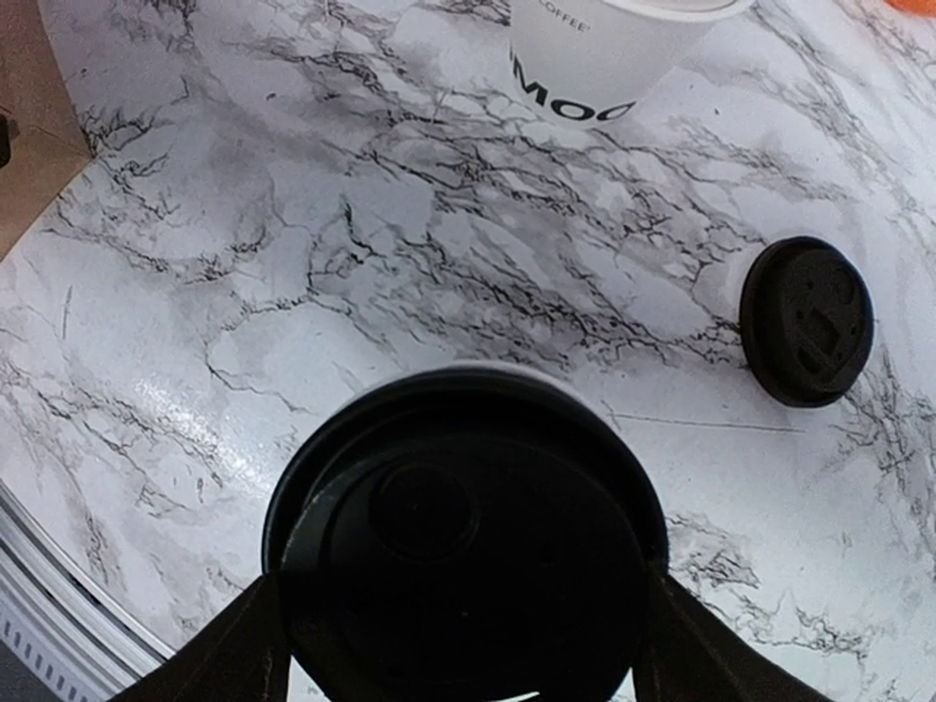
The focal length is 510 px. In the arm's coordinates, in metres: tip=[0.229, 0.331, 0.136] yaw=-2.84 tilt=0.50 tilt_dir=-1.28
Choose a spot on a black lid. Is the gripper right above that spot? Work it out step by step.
Black lid: at (808, 315)
Where the gripper would land: (461, 602)
Gap right in the picture ≈ 0.170 m
Gap up in the picture ≈ 0.070 m
Picture right, in the arm's axes = (cos(yaw), sin(yaw)) = (cos(-2.84), sin(-2.84)) = (-0.955, -0.297)
Picture up, in the arm's axes = (-sin(yaw), cos(yaw)) = (0.297, -0.955)
Move = gap right · picture right + gap up · picture up = 0.170 · (-0.955, -0.297) + 0.070 · (0.297, -0.955) = (-0.142, -0.117) m
Target = tip + move = (0.229, 0.331) + (-0.142, -0.117) = (0.087, 0.214) m
Distance to move = √((-0.142)² + (-0.117)²) = 0.184 m
Lined up (within 0.02 m)? 0.184 ≥ 0.02, so no
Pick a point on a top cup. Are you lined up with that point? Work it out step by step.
Top cup: at (590, 57)
Where the gripper would land: (461, 602)
Gap right in the picture ≈ 0.048 m
Gap up in the picture ≈ 0.154 m
Picture right, in the arm's axes = (cos(yaw), sin(yaw)) = (cos(-2.84), sin(-2.84)) = (-0.955, -0.297)
Picture up, in the arm's axes = (-sin(yaw), cos(yaw)) = (0.297, -0.955)
Move = gap right · picture right + gap up · picture up = 0.048 · (-0.955, -0.297) + 0.154 · (0.297, -0.955) = (0.000, -0.161) m
Target = tip + move = (0.229, 0.331) + (0.000, -0.161) = (0.229, 0.170) m
Distance to move = √(0.000² + (-0.161)²) = 0.161 m
Lined up (within 0.02 m)? 0.161 ≥ 0.02, so no
